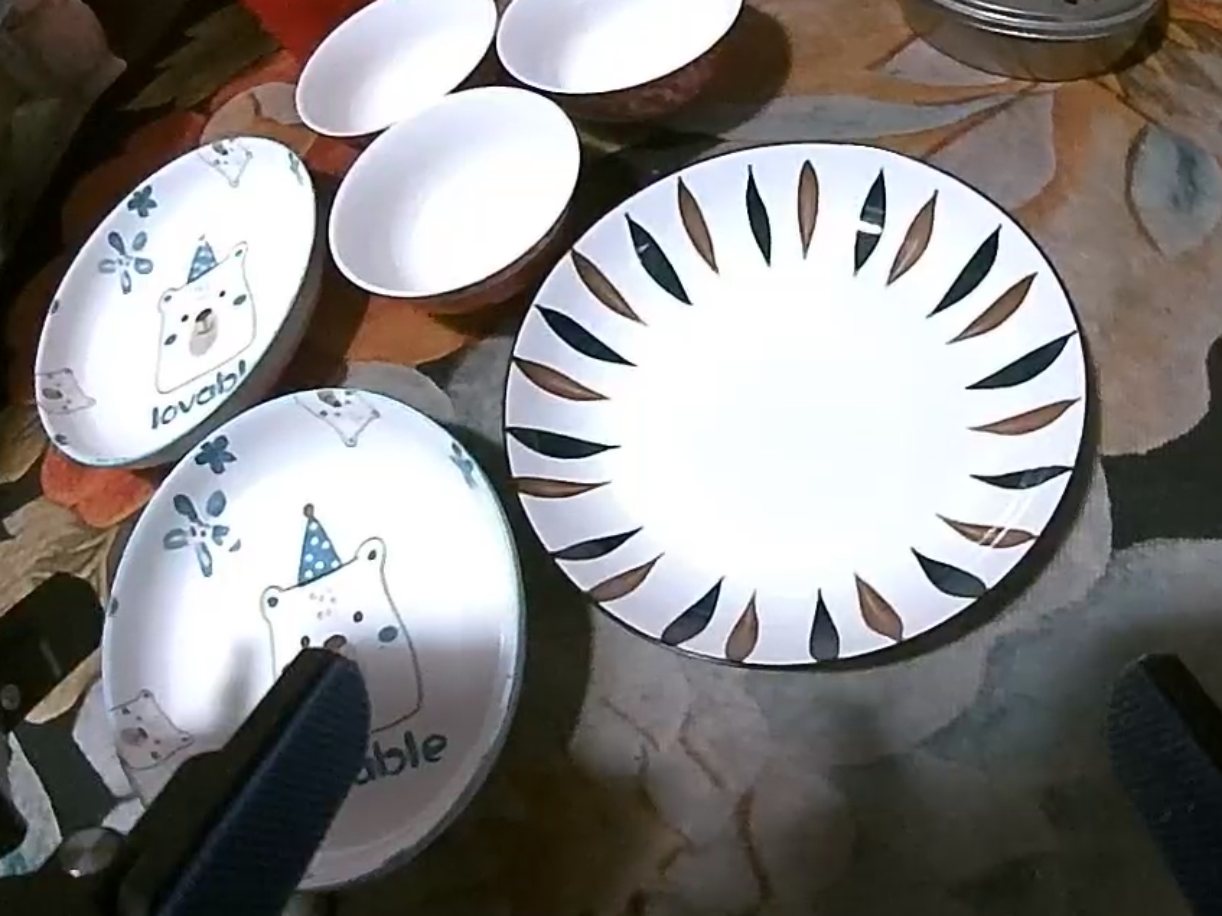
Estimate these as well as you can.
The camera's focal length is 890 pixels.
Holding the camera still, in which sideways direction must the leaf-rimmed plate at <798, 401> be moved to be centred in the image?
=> Left.
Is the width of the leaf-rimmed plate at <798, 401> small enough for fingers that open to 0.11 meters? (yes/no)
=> No.
